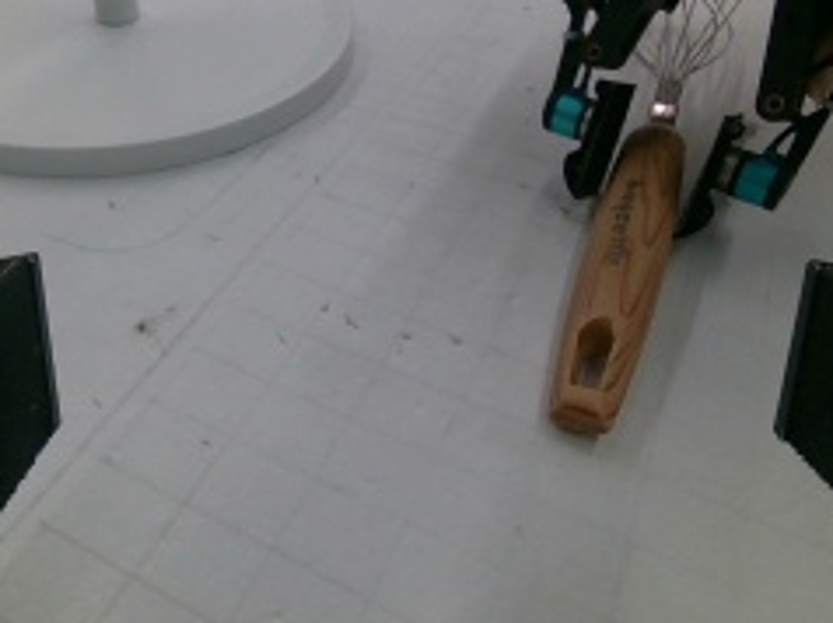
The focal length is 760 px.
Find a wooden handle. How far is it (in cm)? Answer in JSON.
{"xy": [635, 211], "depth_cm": 23.6}
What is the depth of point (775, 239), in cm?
26.5
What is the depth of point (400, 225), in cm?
26.2
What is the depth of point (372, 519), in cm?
17.6
